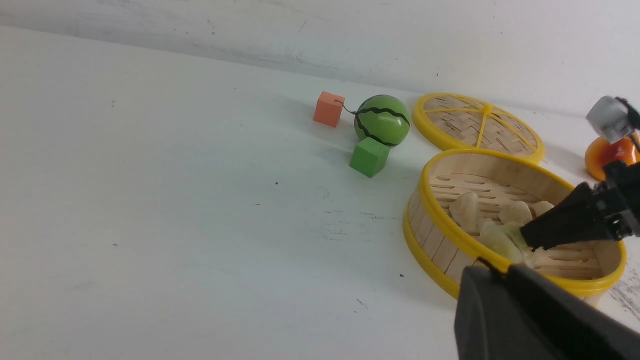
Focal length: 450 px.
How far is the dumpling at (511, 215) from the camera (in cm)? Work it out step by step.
Physical size ~ 3.3 cm
Edge pixels: (501, 221), (528, 208)
Apparent size = sqrt((528 - 501)**2 + (221 - 208)**2) = 30 px
Distance = focal length * physical size / apparent size = 450 * 3.3 / 30 = 49.5 cm
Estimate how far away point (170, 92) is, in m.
0.65
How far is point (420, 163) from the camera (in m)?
0.65
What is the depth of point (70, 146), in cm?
50.6
